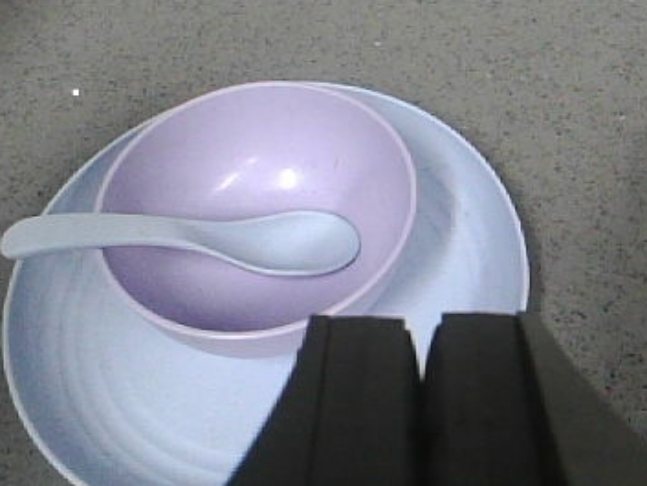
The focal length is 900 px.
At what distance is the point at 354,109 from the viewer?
0.411m

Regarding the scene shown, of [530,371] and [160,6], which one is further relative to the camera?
[160,6]

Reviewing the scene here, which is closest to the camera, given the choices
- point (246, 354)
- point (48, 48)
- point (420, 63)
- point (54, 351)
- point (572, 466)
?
point (572, 466)

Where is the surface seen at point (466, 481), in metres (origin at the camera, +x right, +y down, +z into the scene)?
(0.013, 0.022, 0.086)

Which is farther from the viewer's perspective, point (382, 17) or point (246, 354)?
point (382, 17)

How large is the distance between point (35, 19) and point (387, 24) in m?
0.214

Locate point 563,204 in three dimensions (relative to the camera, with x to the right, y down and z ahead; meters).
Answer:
(0.117, -0.018, 0.437)

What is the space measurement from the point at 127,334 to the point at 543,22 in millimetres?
289

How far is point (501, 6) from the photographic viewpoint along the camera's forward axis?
20.74 inches

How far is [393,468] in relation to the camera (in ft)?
0.281

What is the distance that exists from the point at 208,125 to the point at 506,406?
0.344m

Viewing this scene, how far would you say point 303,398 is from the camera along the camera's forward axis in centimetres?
9.7

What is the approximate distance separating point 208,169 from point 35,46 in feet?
0.594

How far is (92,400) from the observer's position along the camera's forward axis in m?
0.397

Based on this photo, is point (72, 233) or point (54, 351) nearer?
point (72, 233)

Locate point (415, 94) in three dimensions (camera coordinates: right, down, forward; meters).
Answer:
(0.050, -0.081, 0.491)

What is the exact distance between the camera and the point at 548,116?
472 millimetres

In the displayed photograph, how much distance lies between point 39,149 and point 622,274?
306 millimetres

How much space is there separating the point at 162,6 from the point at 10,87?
0.099 metres

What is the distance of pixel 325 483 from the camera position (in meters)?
0.085

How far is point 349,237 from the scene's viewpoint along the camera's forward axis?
0.426m

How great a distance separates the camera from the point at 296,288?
420 millimetres

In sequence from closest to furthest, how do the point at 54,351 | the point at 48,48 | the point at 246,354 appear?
the point at 246,354
the point at 54,351
the point at 48,48
